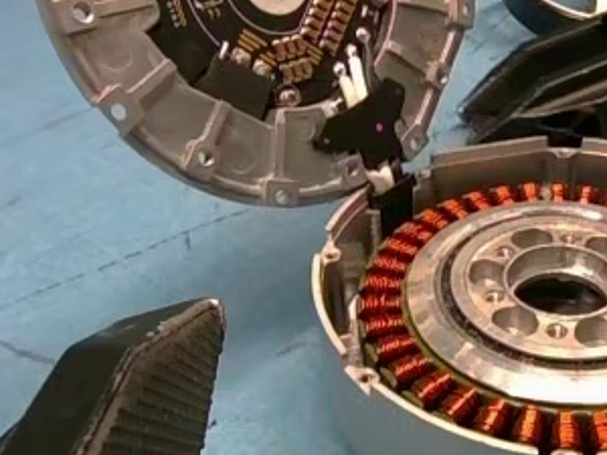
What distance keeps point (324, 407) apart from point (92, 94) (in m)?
0.07

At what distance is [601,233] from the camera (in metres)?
0.15

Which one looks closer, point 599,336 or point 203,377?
point 203,377

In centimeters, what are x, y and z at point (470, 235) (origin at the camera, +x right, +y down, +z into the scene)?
(3.4, 0.2, 15.9)

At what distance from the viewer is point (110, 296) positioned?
0.20 meters

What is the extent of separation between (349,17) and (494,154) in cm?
4.4

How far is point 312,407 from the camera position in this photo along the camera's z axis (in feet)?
0.53

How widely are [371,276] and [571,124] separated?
8.4 centimetres

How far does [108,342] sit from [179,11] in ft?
0.27

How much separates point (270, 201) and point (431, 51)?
0.162ft

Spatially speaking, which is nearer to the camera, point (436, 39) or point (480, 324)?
point (480, 324)

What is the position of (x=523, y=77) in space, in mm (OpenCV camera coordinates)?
(62, -42, 220)

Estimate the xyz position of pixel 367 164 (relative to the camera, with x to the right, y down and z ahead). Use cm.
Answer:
(1.3, -1.3, 16.3)

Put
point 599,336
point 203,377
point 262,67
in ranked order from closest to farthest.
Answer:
point 203,377, point 599,336, point 262,67

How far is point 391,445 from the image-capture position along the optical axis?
127 mm

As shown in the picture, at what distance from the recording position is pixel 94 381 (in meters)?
0.08

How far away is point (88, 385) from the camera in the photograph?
75 millimetres

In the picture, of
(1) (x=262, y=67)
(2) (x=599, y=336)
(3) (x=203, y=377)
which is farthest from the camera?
(1) (x=262, y=67)

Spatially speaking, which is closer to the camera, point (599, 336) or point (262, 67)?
point (599, 336)

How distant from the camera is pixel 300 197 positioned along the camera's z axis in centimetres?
16.1

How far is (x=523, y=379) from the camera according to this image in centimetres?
12.6

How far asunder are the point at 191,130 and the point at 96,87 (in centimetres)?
1.8

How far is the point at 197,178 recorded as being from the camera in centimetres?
15.0
